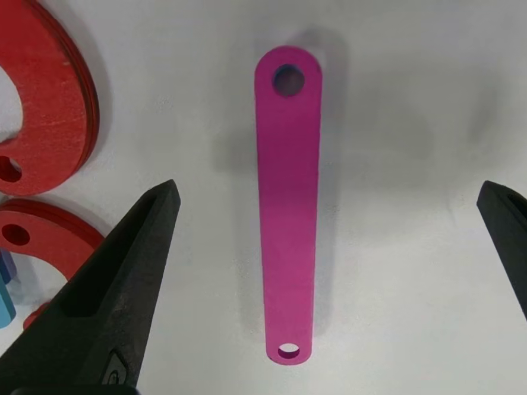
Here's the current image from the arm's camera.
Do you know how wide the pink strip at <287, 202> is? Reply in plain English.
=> The pink strip at <287, 202>: about 2.0 cm.
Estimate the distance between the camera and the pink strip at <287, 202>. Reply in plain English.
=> 13.1 cm from the camera.
